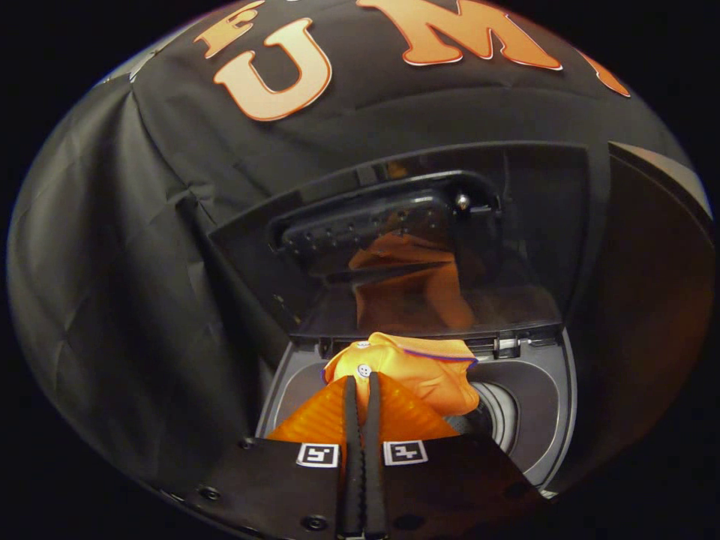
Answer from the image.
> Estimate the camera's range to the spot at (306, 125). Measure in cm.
46.7
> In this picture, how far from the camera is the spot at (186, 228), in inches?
21.4
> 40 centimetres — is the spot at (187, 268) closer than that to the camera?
Nope
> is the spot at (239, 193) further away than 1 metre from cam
Nope
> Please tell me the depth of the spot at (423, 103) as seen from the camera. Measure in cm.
36.8
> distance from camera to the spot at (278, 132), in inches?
19.3
